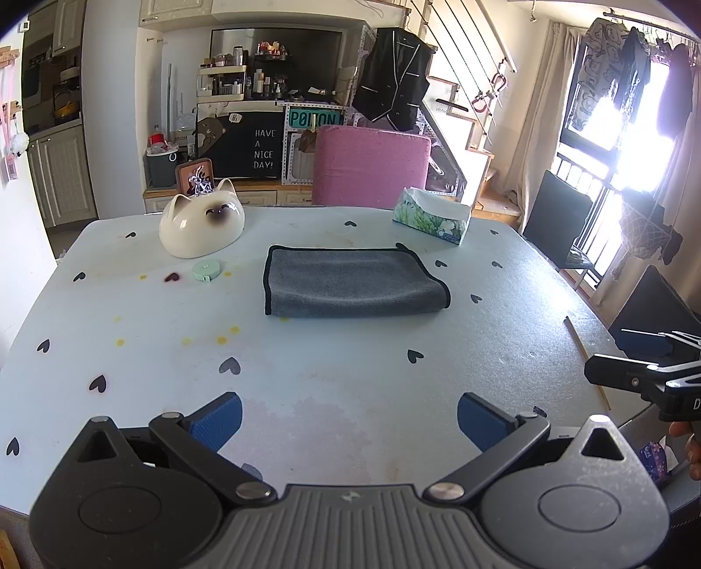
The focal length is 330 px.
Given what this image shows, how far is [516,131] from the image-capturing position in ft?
7.91

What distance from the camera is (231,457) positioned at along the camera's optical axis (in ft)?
1.00

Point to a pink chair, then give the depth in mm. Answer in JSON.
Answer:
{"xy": [370, 164], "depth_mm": 1831}

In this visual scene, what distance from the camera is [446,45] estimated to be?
151.0 cm

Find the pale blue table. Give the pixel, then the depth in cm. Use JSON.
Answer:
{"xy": [329, 381], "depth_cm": 39.9}

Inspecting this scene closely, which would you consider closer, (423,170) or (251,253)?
(251,253)

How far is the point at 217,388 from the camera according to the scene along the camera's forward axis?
36.5cm

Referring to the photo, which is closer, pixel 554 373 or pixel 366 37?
pixel 554 373

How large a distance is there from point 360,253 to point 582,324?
0.50 m

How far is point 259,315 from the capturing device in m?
0.47

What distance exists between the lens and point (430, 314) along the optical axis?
523 millimetres

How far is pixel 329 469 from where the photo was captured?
314 mm

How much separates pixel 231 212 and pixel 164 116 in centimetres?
212.4

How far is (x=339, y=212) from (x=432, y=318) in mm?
377

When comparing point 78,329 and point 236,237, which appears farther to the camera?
point 236,237

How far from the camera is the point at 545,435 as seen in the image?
7.6cm

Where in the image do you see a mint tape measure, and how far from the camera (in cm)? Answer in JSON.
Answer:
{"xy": [207, 268], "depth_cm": 50.9}

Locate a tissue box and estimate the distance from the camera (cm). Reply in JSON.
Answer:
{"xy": [432, 216], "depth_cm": 69.1}

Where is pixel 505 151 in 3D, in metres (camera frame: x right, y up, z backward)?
(1.473, 1.587, -2.548)

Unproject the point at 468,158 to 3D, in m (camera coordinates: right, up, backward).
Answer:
(0.904, 1.219, -2.159)

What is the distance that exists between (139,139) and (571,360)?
245.1cm

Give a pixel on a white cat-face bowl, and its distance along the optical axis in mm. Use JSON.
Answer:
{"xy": [202, 226], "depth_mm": 516}
